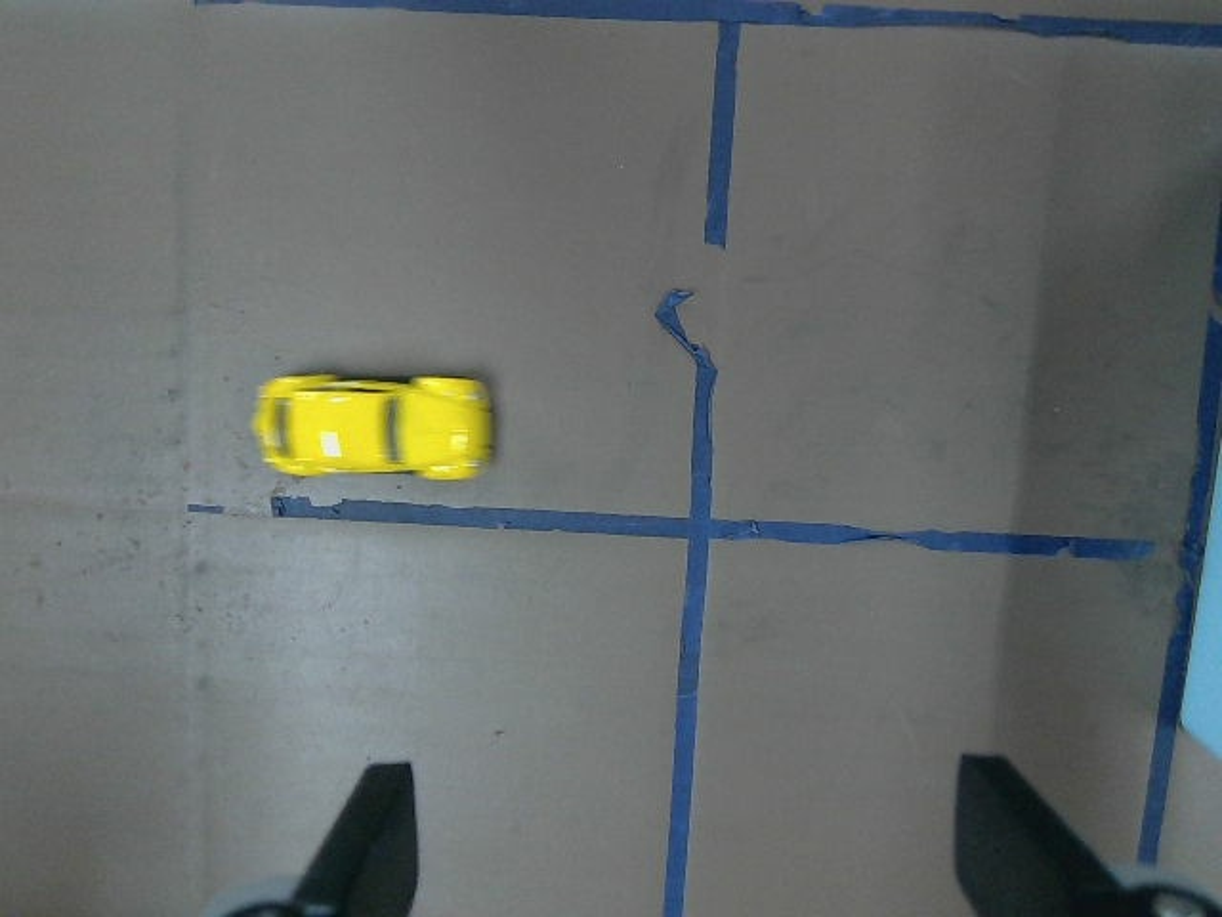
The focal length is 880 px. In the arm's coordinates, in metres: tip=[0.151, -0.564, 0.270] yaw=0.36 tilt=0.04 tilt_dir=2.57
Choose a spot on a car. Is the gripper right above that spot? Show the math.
Car: pixel (319, 425)
Where the gripper would land: (657, 545)
Offset right in the picture ≈ -0.155 m
Offset up in the picture ≈ 0.062 m
Picture right, in the arm's axes = (cos(yaw), sin(yaw)) = (cos(0.36), sin(0.36)) = (0.936, 0.352)
Picture up, in the arm's axes = (-sin(yaw), cos(yaw)) = (-0.352, 0.936)
Move = offset right × picture right + offset up × picture up = -0.155 × (0.936, 0.352) + 0.062 × (-0.352, 0.936) = (-0.167, 0.003) m
Target = tip + move = (0.151, -0.564) + (-0.167, 0.003) = (-0.016, -0.561) m
Distance to move = √((-0.167)² + 0.003²) = 0.167 m
Lined up (within 0.02 m)? 0.167 ≥ 0.02, so no
